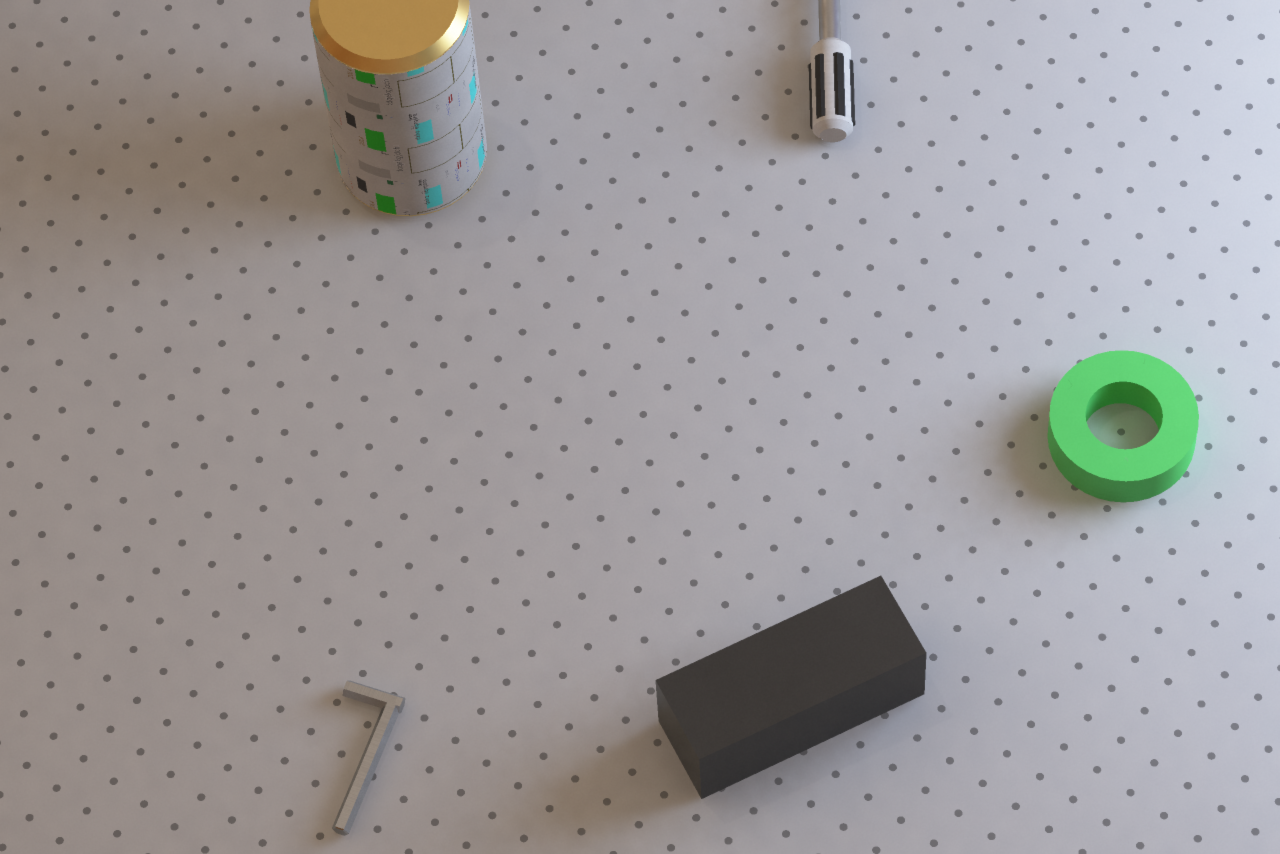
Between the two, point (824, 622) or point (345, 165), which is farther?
point (345, 165)

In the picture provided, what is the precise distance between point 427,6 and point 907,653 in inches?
13.06

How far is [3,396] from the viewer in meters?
1.921

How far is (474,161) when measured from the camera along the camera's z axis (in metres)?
1.944

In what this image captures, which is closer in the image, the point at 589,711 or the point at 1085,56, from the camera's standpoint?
the point at 589,711

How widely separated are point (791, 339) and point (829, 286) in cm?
3.1

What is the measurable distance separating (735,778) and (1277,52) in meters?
0.420

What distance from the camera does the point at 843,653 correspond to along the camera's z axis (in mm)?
1807

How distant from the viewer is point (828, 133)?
1.956 metres

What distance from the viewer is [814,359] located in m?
1.916

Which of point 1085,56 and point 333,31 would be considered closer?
point 333,31

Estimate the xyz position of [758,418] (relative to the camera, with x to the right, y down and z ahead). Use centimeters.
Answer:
(5.0, -0.4, 190.3)

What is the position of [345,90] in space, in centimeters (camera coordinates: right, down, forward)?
(-12.2, -13.9, 187.4)

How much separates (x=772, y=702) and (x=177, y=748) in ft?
0.805

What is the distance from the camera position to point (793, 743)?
5.966ft

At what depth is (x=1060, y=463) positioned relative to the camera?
188.0cm

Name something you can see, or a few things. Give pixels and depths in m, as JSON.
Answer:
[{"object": "block", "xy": [791, 686], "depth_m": 1.801}]

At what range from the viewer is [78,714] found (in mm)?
1849
